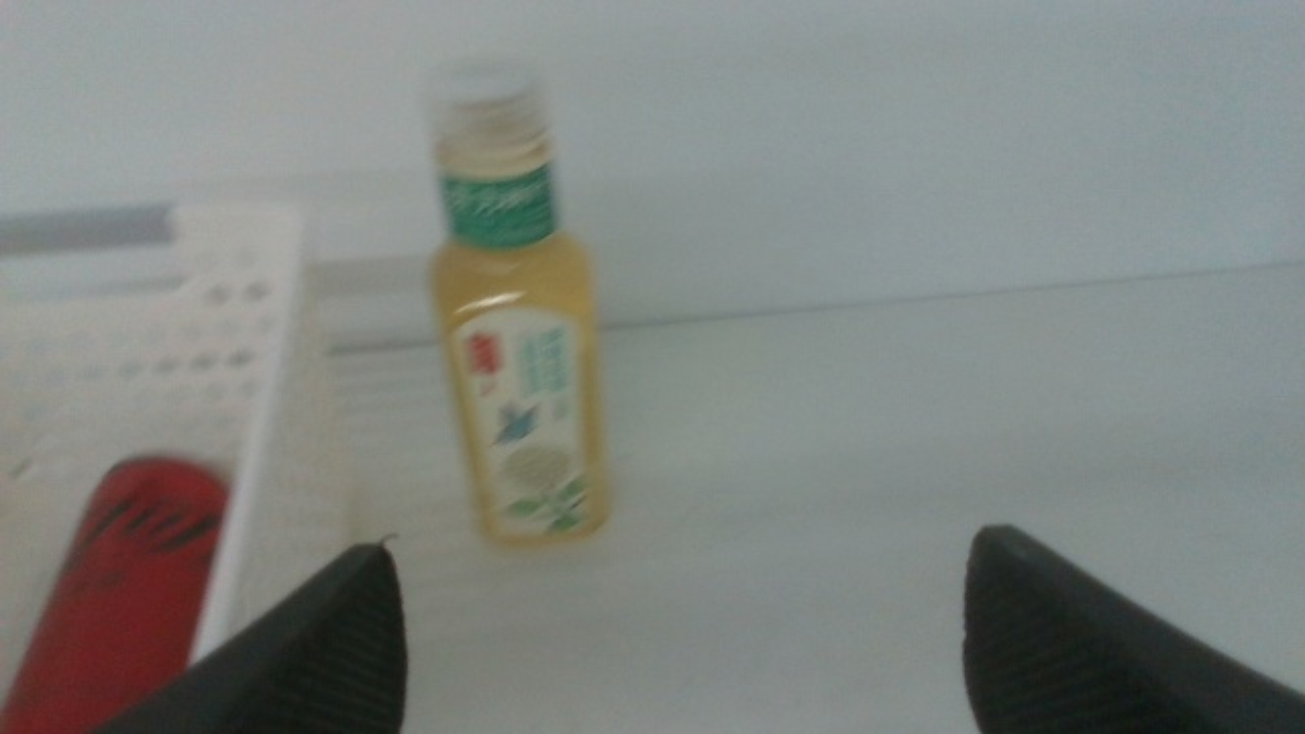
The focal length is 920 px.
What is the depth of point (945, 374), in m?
0.503
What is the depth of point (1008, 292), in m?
0.567
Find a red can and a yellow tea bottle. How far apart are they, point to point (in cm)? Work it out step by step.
Red can: at (123, 592), depth ≈ 30.7 cm
Yellow tea bottle: at (516, 349), depth ≈ 32.9 cm
Difference across the image ≈ 15.0 cm
Depth difference = 32.9 − 30.7 = 2.2 cm
Distance = √(difference across the image² + depth difference²) = √(15.0² + 2.2²) = 15.2 cm
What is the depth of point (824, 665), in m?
0.358
